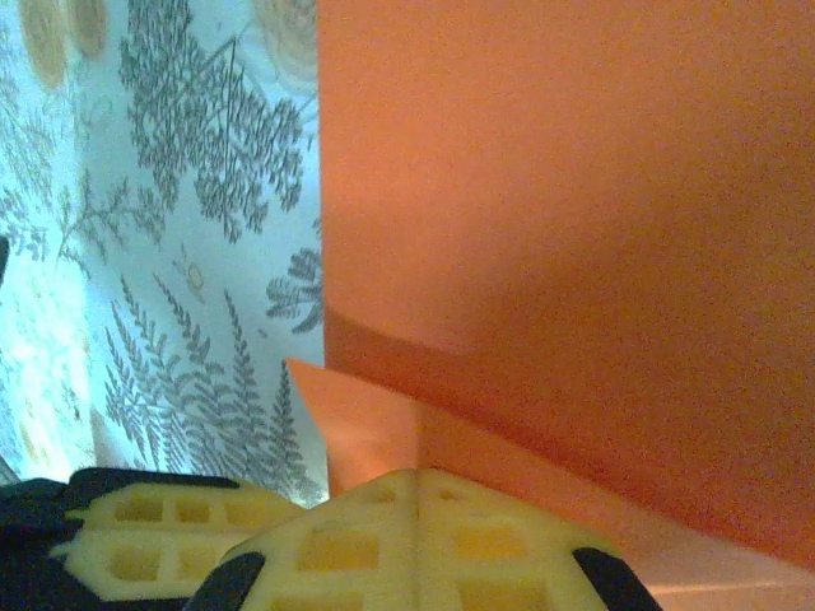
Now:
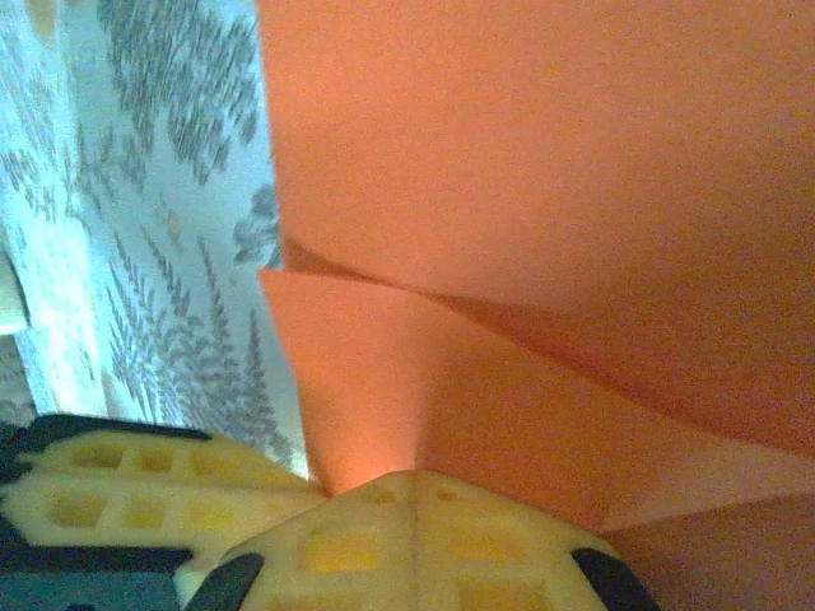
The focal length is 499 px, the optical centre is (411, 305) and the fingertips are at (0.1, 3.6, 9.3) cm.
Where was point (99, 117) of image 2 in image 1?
[112, 168]
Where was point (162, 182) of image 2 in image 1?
[184, 235]
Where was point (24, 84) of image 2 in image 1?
[18, 126]
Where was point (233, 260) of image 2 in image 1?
[265, 313]
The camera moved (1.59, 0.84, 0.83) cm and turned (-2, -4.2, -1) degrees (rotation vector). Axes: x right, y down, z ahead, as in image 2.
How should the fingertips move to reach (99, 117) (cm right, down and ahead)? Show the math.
In image 1: (112, 168)
Lens distortion: small
Corrected for the turn = (112, 168) rotated by (2, 4.2, 1) degrees = (159, 150)
Disparity in x = 159 - 99 = 60 px
Pixels from centre = 159 - 411 = -252 px
Depth = (focal length * move right - pixels from centre * move ahead) / disparity = (499 * 1.59 - (-252) * 0.83) / 60 = (793.41 - (-209.16)) / 60 = 1002.57 / 60 = 16.7 cm
Right of the camera ≈ -10.6 cm
Down from the camera ≈ -6.4 cm
From the fingertips = (right, down, depth) - fingertips = (-10.6, -6.4, 16.7) - (0.1, 3.6, 9.3) = (-10.7, -10.0, 7.4) cm
Would closing now pinch that exact spot? no
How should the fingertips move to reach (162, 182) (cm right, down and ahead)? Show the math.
In image 1: (184, 235)
Lens distortion: small
Corrected for the turn = (184, 235) rotated by (2, 4.2, 1) degrees = (227, 216)
Disparity in x = 227 - 162 = 65 px
Pixels from centre = 227 - 411 = -184 px
Depth = (focal length * move right - pixels from centre * move ahead) / disparity = (499 * 1.59 - (-184) * 0.83) / 65 = (793.41 - (-152.72)) / 65 = 946.13 / 65 = 14.6 cm
Right of the camera = (x - centre x) * depth / focal length = (162 - 411) * 14.6 / 499 = -7.3 cm
Down from the camera = (y - centre y) * depth / focal length = (182 - 305) * 14.6 / 499 = -3.6 cm
From the fingertips = (right, down, depth) - fingertips = (-7.3, -3.6, 14.6) - (0.1, 3.6, 9.3) = (-7.4, -7.2, 5.3) cm
Would closing now pinch that exact spot? no
